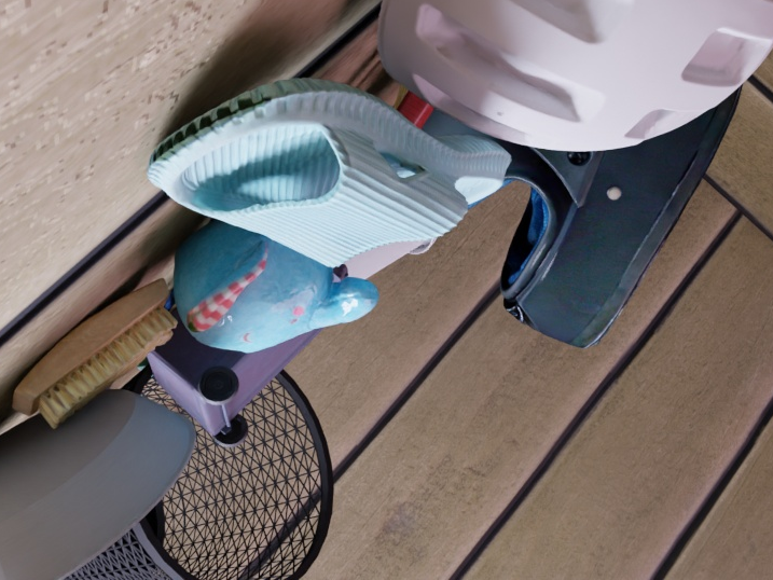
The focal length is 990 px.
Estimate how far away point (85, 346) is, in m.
0.610
